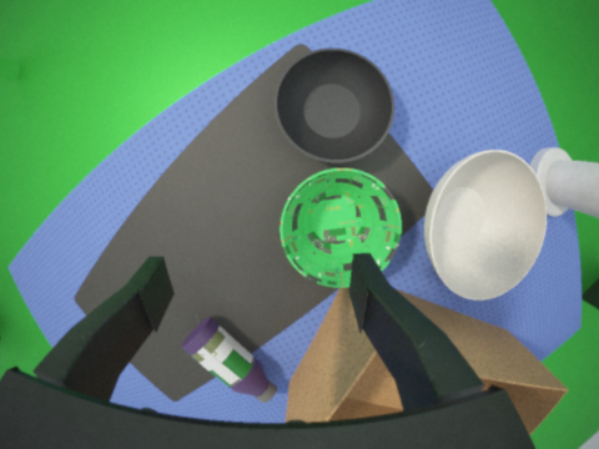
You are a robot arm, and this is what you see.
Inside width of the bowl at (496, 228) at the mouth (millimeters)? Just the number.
141

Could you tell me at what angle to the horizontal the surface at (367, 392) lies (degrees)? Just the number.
0

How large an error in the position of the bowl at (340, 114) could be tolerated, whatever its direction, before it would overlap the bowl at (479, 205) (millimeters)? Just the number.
63

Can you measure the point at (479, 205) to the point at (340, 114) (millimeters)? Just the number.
191

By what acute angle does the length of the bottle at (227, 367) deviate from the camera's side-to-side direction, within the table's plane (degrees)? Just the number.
48

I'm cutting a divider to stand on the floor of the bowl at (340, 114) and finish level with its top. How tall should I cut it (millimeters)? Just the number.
37

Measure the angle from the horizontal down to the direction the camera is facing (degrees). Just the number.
79

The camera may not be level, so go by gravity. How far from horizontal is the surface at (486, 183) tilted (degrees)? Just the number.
47

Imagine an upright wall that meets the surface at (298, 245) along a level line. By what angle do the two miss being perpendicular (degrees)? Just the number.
63

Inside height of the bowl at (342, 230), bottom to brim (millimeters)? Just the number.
51

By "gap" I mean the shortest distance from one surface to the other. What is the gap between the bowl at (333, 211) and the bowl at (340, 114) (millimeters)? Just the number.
9

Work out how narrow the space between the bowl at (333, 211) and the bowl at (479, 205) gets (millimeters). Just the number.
23

